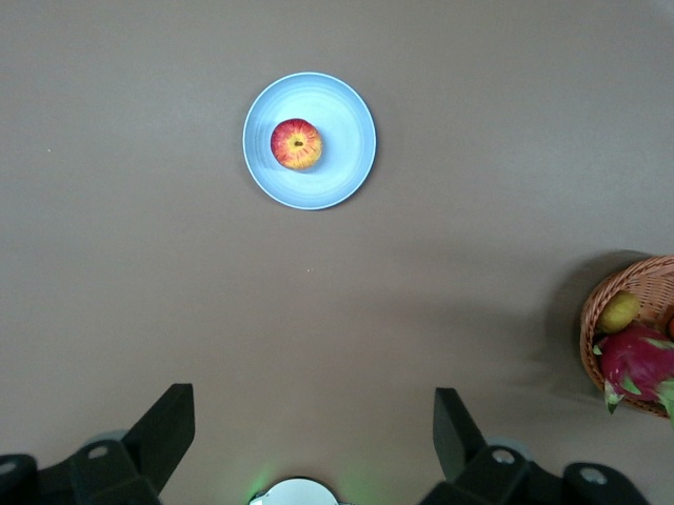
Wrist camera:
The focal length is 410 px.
Which has the narrower real-world width, the apple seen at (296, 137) or the blue plate seen at (314, 97)? apple
Imagine someone sliding the green bumpy fruit seen at (621, 309) over to the blue plate seen at (314, 97). Right or left, in the image? left
Which direction, right or left, gets the green bumpy fruit seen at (621, 309) over to the apple? left
